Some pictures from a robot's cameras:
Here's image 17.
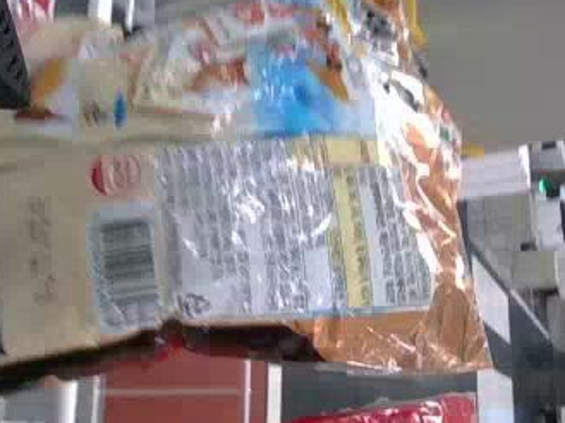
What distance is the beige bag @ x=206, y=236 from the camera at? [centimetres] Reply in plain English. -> The camera is separated from the beige bag @ x=206, y=236 by 21cm.
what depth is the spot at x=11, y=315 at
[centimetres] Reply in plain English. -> In this image, the depth of the spot at x=11, y=315 is roughly 20cm.
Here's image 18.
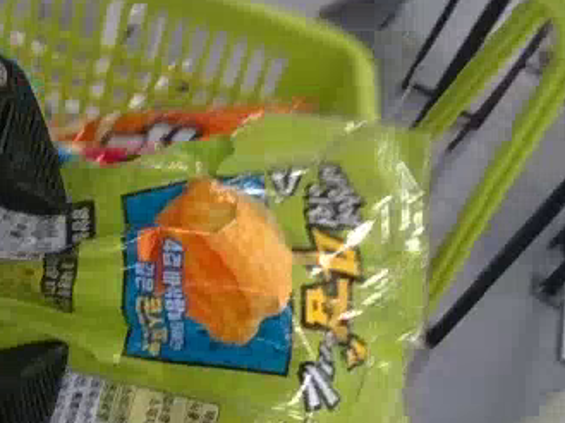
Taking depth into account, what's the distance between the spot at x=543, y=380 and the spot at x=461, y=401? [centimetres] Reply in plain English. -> The spot at x=461, y=401 lies at a distance from the spot at x=543, y=380 of about 30cm.
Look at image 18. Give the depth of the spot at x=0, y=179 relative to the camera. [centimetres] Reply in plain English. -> From where the picture was taken, the spot at x=0, y=179 is about 15cm away.
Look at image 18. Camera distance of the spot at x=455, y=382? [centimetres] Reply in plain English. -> The spot at x=455, y=382 is at a depth of 164cm.
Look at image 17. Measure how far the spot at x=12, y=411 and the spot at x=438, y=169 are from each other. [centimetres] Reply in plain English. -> A straight line from the spot at x=12, y=411 to the spot at x=438, y=169 would be 21cm long.
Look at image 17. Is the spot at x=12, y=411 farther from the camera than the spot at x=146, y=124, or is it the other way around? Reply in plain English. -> Comparing the spot at x=146, y=124 and the spot at x=12, y=411, the more distant object is the spot at x=12, y=411.
